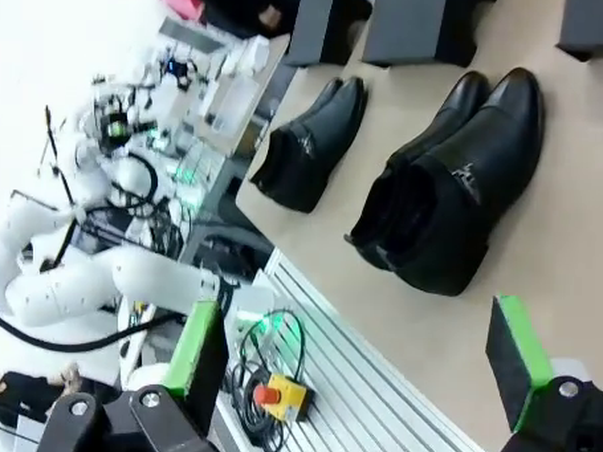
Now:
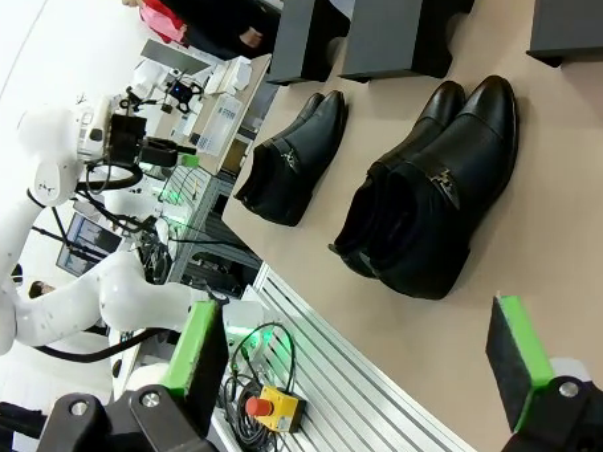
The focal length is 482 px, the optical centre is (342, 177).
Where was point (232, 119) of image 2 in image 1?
[248, 101]
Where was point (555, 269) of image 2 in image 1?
[576, 271]
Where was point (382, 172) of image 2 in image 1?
[402, 163]
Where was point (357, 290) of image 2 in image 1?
[371, 283]
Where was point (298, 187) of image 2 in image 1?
[314, 174]
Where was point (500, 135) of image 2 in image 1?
[524, 130]
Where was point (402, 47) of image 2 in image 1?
[425, 33]
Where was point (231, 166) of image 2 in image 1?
[246, 148]
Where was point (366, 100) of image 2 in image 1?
[386, 87]
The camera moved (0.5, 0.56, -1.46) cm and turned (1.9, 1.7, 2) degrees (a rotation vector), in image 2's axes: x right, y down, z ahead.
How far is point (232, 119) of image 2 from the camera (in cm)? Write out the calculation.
Same point in image 1: (248, 101)
Lens distortion: small
Without the rotation = (248, 101) rotated by (-1.9, -1.7, -2) degrees = (231, 120)
Parallax in x = 231 - 232 = -1 px, too small to triangulate
Estimated depth ≈ 213.7 cm
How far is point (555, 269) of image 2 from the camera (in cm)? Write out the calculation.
Same point in image 1: (576, 271)
Lens distortion: too large to triangulate
Estimated depth ≈ 41.3 cm
